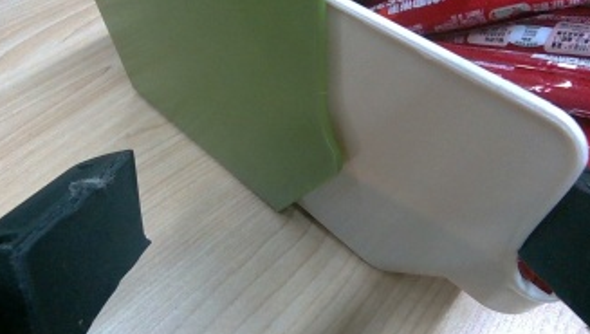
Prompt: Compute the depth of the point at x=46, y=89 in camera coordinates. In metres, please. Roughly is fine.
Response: 0.23 m.

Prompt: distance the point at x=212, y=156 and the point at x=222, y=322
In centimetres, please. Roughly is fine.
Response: 8 cm.

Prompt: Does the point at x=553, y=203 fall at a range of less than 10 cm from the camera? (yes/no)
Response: Yes.

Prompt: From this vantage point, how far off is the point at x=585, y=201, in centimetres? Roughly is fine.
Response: 7 cm.

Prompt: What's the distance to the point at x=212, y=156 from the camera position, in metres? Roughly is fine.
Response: 0.20 m.

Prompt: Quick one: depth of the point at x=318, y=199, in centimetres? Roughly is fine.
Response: 16 cm.

